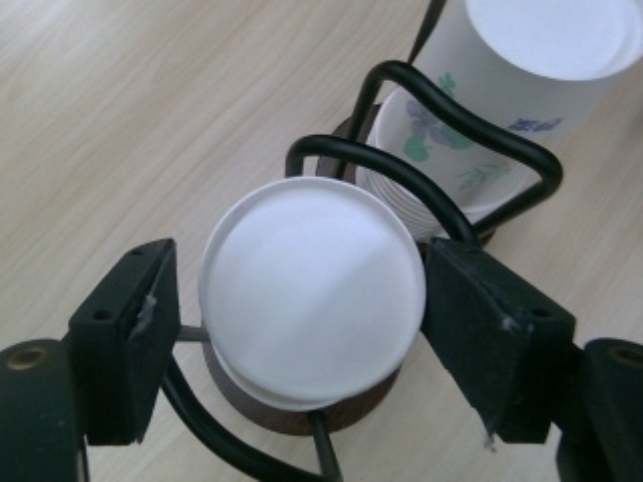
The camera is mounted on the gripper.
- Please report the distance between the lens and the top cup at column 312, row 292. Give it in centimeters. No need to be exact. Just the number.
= 9
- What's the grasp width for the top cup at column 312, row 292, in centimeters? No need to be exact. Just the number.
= 5
